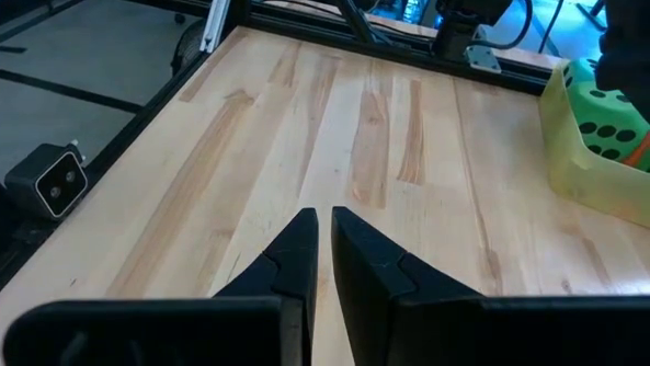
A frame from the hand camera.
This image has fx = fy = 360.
Query: The yellow tray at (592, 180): left or right of the hand? Tell me briefly.
Result: The answer is right.
Query: if the hand moves 50 cm straight ahead, does it still fall short of the yellow tray
Reply YES or NO.
Result: NO
